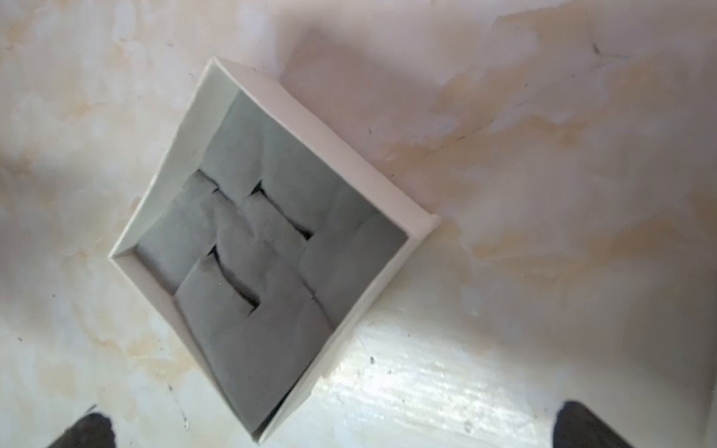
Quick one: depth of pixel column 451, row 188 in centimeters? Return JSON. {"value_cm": 13.3}
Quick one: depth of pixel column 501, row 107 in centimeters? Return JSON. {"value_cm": 12.5}
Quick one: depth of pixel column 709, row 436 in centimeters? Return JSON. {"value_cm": 11.7}
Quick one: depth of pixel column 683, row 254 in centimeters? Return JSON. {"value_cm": 11.4}
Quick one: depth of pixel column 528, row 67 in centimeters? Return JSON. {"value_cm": 12.1}
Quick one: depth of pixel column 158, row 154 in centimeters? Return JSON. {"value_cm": 17.3}
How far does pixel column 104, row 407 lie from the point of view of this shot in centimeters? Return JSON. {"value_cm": 20.1}
